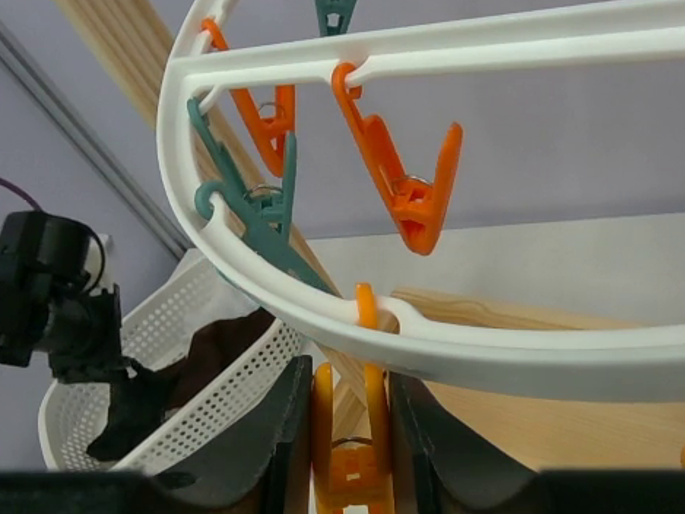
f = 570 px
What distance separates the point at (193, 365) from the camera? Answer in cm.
~74.3 centimeters
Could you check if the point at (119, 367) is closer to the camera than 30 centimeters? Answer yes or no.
no
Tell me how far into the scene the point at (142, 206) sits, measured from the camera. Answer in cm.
~98.6 centimeters
